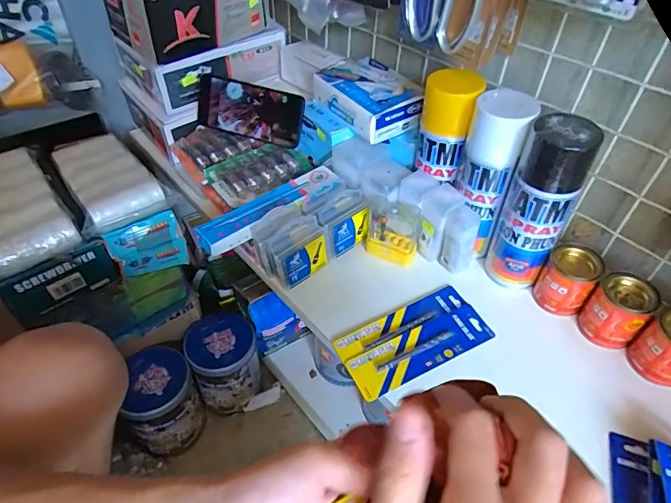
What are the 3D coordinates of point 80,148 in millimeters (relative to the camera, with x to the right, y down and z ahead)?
(-374, -150, 641)

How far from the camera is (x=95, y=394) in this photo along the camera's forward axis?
1.097 feet

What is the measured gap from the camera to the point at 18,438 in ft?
0.960

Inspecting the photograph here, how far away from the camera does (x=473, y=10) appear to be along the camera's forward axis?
432 mm

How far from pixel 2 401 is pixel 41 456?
46 millimetres

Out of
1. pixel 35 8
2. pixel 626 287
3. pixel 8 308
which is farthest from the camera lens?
pixel 35 8

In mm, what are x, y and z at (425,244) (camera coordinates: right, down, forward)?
(116, -8, 558)

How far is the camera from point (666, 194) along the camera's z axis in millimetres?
453

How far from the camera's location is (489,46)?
1.520 feet

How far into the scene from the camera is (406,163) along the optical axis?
57.7 centimetres

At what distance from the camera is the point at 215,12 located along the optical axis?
0.601 meters

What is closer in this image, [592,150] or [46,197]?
[592,150]

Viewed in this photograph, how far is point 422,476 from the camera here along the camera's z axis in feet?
0.646

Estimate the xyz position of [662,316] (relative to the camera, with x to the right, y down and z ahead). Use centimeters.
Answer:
(32.9, 6.6, 43.9)

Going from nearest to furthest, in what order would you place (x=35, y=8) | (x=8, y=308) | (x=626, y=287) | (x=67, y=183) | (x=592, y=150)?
(x=592, y=150)
(x=626, y=287)
(x=8, y=308)
(x=67, y=183)
(x=35, y=8)

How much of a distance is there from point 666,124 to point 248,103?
507 mm

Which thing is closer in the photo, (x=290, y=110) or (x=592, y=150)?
(x=592, y=150)

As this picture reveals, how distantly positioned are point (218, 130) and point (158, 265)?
22.1cm

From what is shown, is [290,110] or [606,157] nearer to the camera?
[606,157]

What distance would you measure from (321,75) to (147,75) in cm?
24.5

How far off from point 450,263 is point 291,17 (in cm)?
55.1

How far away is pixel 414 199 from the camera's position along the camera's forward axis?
0.532 m

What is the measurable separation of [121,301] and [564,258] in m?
0.580
